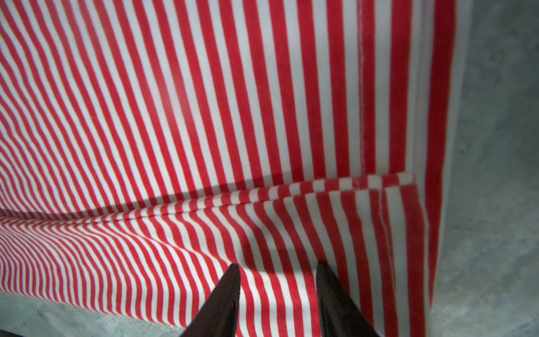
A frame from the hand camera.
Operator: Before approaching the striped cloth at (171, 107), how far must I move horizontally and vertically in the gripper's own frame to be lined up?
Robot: left 4.5 centimeters, then up 7.2 centimeters
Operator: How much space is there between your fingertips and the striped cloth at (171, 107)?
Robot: 8.8 centimeters
